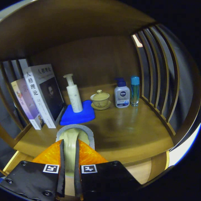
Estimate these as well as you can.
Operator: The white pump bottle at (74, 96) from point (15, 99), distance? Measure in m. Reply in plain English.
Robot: That's roughly 0.248 m.
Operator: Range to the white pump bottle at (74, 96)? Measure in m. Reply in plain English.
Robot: Around 0.348 m.
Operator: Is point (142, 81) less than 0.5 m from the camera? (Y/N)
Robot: Y
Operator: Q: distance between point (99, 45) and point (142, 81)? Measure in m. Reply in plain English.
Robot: 0.269 m or so.
